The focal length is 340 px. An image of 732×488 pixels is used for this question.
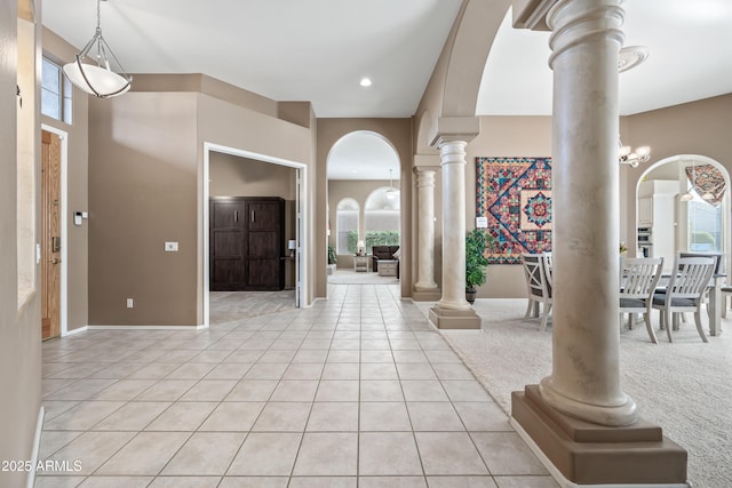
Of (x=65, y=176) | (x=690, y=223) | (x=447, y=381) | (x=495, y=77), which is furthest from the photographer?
(x=690, y=223)

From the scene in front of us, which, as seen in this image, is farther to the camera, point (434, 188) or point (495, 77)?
point (434, 188)

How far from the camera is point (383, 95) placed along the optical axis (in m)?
5.67

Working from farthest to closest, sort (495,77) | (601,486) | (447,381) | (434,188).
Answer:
(434,188) → (495,77) → (447,381) → (601,486)

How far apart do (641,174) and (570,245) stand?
6587 millimetres

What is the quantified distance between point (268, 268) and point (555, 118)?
698cm

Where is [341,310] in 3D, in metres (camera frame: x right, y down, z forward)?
(-0.42, 1.13, 5.75)

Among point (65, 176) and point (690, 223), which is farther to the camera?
point (690, 223)

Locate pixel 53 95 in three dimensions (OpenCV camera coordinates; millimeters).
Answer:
(-3818, -1815, 4121)

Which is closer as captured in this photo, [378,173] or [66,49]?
[66,49]

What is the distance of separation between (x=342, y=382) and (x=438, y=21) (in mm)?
3914

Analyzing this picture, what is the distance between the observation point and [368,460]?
183 centimetres

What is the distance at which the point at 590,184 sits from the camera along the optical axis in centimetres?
167

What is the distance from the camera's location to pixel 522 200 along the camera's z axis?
267 inches

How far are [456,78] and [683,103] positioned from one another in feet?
17.0

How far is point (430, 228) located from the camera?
20.9 ft

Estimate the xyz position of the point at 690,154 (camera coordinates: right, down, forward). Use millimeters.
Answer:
(5796, -1595, 6035)

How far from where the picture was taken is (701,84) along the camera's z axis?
5.42 metres

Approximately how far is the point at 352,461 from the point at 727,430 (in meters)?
2.32

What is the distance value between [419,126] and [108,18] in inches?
176

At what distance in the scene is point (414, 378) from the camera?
289cm

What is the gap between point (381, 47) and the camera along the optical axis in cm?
430

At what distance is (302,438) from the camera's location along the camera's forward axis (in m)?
2.03
